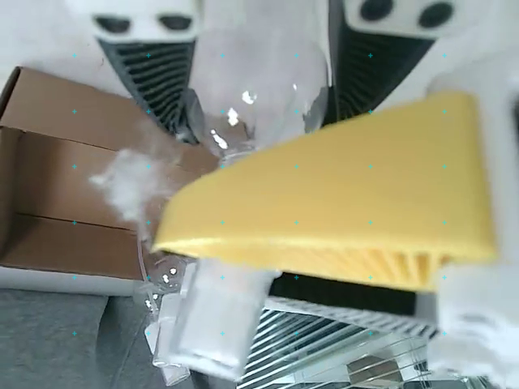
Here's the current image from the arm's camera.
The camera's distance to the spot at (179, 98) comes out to 4.1 inches.
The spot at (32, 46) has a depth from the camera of 8.1 inches.
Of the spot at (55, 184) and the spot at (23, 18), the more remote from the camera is the spot at (55, 184).
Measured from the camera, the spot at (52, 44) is 8.2 inches away.
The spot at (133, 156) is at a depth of 10.9 inches.
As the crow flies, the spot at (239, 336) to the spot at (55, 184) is 10.4 inches.
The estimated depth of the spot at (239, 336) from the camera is 3.3 inches.
